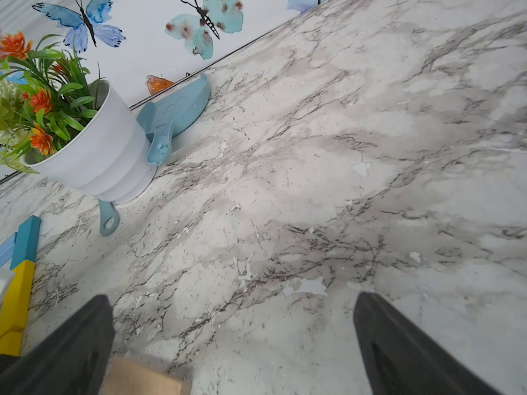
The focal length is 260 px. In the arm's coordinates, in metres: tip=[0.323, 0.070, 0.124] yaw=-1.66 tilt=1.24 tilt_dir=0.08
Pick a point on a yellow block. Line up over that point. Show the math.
Yellow block: at (15, 308)
Where the gripper would land: (303, 358)
Gap right in the picture ≈ -0.338 m
Gap up in the picture ≈ 0.059 m
Picture right, in the arm's axes = (cos(yaw), sin(yaw)) = (cos(-1.66), sin(-1.66)) = (-0.089, -0.996)
Picture up, in the arm's axes = (-sin(yaw), cos(yaw)) = (0.996, -0.089)
Move = gap right × picture right + gap up × picture up = -0.338 × (-0.089, -0.996) + 0.059 × (0.996, -0.089) = (0.089, 0.331) m
Target = tip + move = (0.323, 0.070) + (0.089, 0.331) = (0.412, 0.401) m
Distance to move = √(0.089² + 0.331²) = 0.343 m
Lined up already (within 0.02 m)? 0.343 ≥ 0.02, so no
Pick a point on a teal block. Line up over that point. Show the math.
Teal block: at (27, 235)
Where the gripper would land: (303, 358)
Gap right in the picture ≈ -0.394 m
Gap up in the picture ≈ 0.160 m
Picture right, in the arm's axes = (cos(yaw), sin(yaw)) = (cos(-1.66), sin(-1.66)) = (-0.089, -0.996)
Picture up, in the arm's axes = (-sin(yaw), cos(yaw)) = (0.996, -0.089)
Move = gap right × picture right + gap up × picture up = -0.394 × (-0.089, -0.996) + 0.160 × (0.996, -0.089) = (0.194, 0.378) m
Target = tip + move = (0.323, 0.070) + (0.194, 0.378) = (0.517, 0.448) m
Distance to move = √(0.194² + 0.378²) = 0.425 m
Lined up already (within 0.02 m)? 0.425 ≥ 0.02, so no
